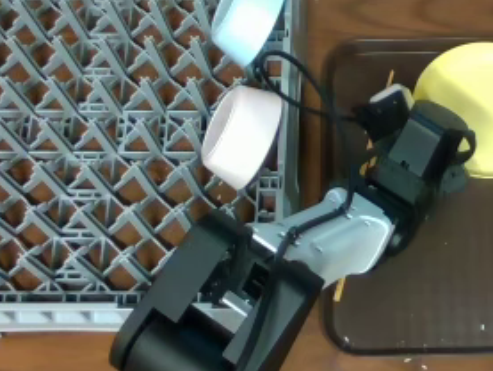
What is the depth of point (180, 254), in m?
0.519
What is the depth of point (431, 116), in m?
0.741
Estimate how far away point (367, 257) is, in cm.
67.4
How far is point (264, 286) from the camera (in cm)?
54.0
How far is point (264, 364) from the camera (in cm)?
49.9
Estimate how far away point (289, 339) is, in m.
0.520
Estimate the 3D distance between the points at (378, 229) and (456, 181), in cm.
22.2
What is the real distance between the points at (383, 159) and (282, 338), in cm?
28.8
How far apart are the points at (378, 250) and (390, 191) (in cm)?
9.1
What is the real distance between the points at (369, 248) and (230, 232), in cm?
16.9
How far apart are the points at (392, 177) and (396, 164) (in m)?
0.013
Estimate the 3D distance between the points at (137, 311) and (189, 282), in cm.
3.8
